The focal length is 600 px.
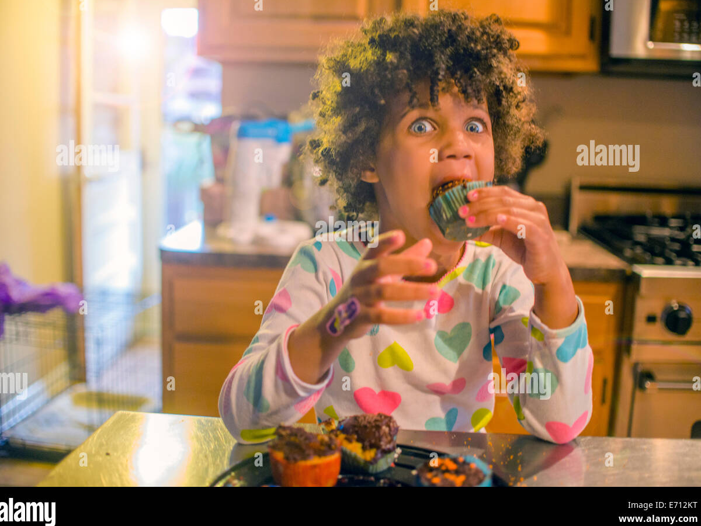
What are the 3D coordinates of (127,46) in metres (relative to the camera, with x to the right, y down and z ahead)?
(-1.11, -1.08, 2.96)

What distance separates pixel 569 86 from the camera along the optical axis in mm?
2057

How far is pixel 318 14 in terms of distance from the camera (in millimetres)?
1773

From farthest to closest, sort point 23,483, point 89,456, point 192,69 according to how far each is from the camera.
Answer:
point 192,69 > point 23,483 > point 89,456

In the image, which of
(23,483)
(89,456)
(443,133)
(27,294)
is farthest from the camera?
(27,294)

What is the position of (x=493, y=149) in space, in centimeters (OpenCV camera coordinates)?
(18, -15, 77)

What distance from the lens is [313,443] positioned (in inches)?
22.2

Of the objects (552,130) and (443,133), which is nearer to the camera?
(443,133)

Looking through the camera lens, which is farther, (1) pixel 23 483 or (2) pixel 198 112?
(2) pixel 198 112

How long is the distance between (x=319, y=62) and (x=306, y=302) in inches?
19.7

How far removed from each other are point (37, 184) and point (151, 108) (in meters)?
1.01

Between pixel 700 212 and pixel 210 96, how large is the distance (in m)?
2.43

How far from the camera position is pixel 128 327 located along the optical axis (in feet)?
9.94

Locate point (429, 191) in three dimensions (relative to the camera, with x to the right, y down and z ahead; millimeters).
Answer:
(94, -85, 708)

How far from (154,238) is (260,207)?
1574 millimetres

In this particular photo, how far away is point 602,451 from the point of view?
2.10 ft

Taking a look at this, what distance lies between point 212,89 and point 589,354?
2915 mm

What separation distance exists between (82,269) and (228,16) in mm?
1319

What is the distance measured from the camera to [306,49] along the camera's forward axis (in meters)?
1.81

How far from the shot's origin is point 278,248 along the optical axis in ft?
5.30

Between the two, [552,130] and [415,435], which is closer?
[415,435]

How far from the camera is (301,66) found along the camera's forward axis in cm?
205

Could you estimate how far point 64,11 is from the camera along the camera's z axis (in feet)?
7.71
